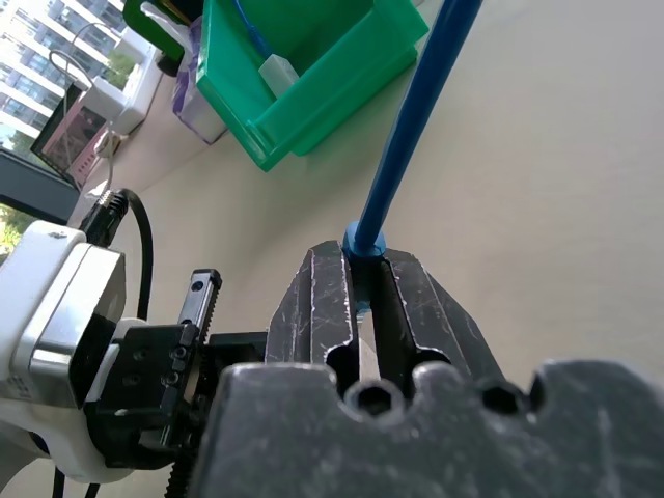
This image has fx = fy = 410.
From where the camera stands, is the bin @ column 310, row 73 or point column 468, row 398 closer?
point column 468, row 398

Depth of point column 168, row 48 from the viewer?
46.4 cm

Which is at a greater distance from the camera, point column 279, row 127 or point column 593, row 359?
point column 279, row 127

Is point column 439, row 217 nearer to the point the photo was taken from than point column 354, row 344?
nope

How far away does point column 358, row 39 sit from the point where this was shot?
22.3 cm

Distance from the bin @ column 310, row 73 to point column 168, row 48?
31.2 cm

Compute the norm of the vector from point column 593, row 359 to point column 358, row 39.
19.1 cm

